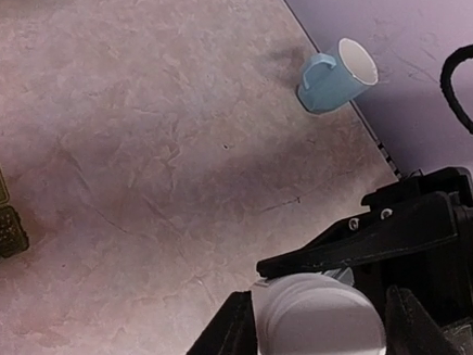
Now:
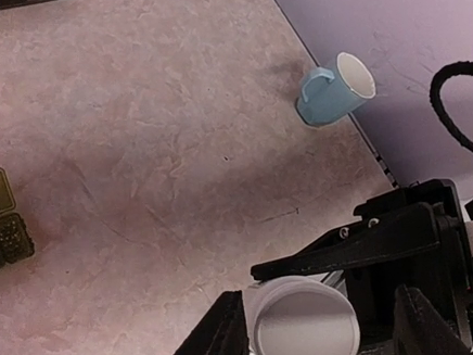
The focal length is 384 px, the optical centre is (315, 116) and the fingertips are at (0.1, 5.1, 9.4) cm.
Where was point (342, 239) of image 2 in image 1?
[353, 231]
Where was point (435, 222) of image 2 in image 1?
[453, 212]
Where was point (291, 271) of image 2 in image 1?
[302, 268]
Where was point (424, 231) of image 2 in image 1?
[442, 223]
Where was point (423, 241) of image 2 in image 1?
[441, 233]
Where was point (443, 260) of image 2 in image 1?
[460, 253]
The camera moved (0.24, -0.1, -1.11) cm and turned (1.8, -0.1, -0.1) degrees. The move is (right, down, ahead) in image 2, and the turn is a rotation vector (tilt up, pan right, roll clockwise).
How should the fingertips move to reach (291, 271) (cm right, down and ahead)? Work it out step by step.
In image 1: (302, 268)
Lens distortion: too large to triangulate
Estimated depth ≈ 13.7 cm
Right of the camera ≈ -0.9 cm
Down from the camera ≈ 5.9 cm
From the fingertips = (right, down, depth) - fingertips = (-0.9, 5.9, 13.7) - (0.1, 5.1, 9.4) = (-1.0, 0.8, 4.3) cm
If I closed now, would that point be between the fingertips? no
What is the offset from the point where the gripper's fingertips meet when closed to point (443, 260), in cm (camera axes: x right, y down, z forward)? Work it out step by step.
In image 1: (460, 253)
Lens distortion: too large to triangulate
Estimated depth ≈ 15.2 cm
Right of the camera ≈ 5.5 cm
Down from the camera ≈ 6.2 cm
From the fingertips = (right, down, depth) - fingertips = (5.5, 6.2, 15.2) - (0.1, 5.1, 9.4) = (5.4, 1.1, 5.8) cm
If I closed now, would that point be between the fingertips? no
